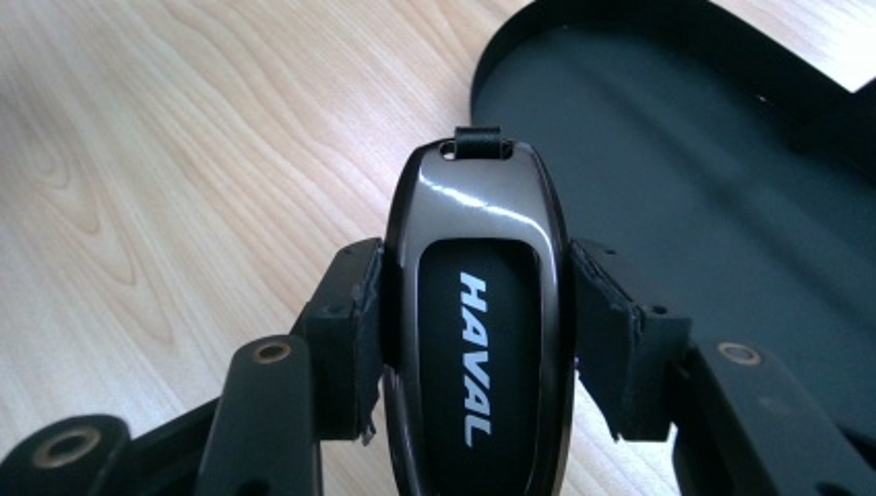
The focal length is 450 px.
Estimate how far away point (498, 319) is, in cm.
8.6
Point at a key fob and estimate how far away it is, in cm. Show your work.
Position in the image: (478, 337)
Edges: (385, 313), (561, 309)
Size in pixels = sqrt((561 - 385)**2 + (313 - 309)**2) = 176 px
Real size ~ 3.4 cm
Depth = focal length * real size / size in pixels = 450 * 3.4 / 176 = 8.7 cm
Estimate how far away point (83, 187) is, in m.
0.250
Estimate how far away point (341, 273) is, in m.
0.084
